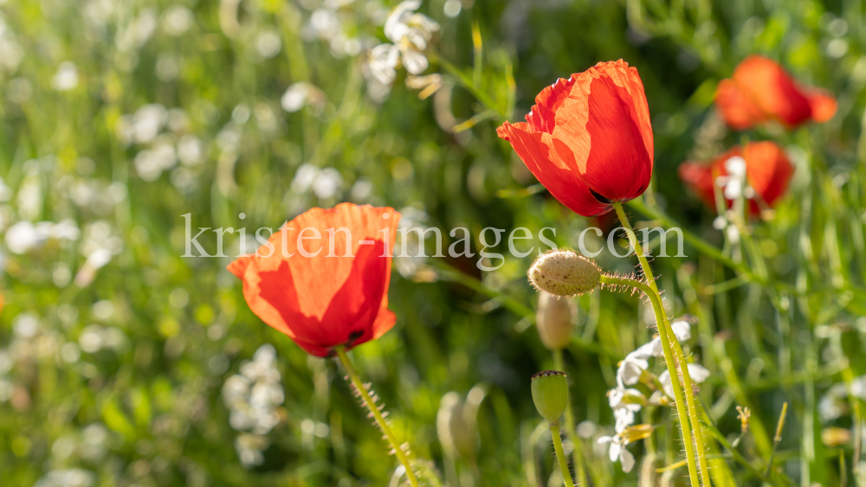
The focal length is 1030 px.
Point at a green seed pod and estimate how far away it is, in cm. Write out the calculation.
Location: (564, 273)
Opposite edges: (529, 271), (600, 276)
Apparent size = sqrt((600 - 529)^2 + (276 - 271)^2) = 71 px
Actual size: about 1.9 cm
Depth = focal length * actual size / apparent size = 1030 * 1.9 / 71 = 27.6 cm
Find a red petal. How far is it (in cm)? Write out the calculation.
Location: (323, 278)
Opposite edges: (262, 319), (397, 221)
Apparent size = sqrt((397 - 262)^2 + (319 - 221)^2) = 167 px
Actual size: about 5.2 cm
Depth = focal length * actual size / apparent size = 1030 * 5.2 / 167 = 32.1 cm
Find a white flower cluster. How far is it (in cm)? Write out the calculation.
Location: (635, 396)
Opposite edges: (610, 460), (683, 320)
Apparent size = sqrt((683 - 610)^2 + (460 - 320)^2) = 158 px
Actual size: about 5.0 cm
Depth = focal length * actual size / apparent size = 1030 * 5.0 / 158 = 32.6 cm
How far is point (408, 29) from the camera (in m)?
0.424
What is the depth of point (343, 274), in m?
0.321
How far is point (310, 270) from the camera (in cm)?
31.7
